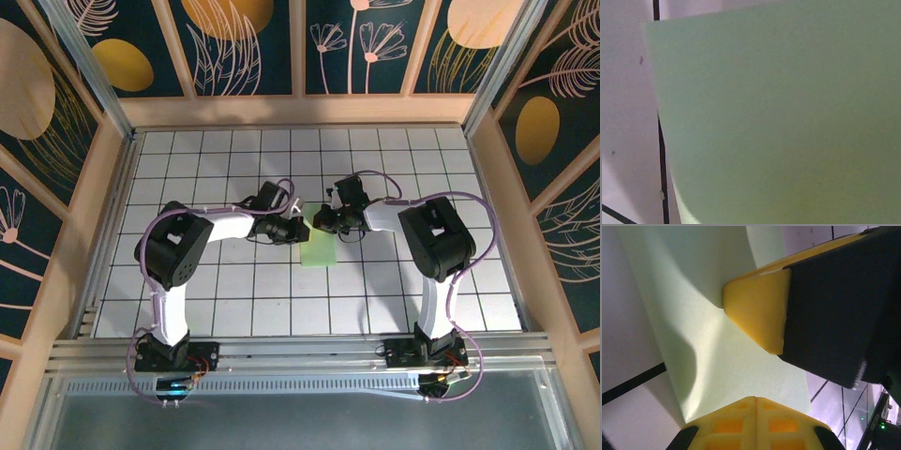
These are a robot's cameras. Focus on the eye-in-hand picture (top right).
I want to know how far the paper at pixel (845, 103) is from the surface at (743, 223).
Approximately 5.0 cm.

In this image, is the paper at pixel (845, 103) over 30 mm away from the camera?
Yes.

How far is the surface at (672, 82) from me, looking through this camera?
Approximately 11.8 cm.

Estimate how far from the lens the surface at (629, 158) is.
Approximately 15.6 cm.

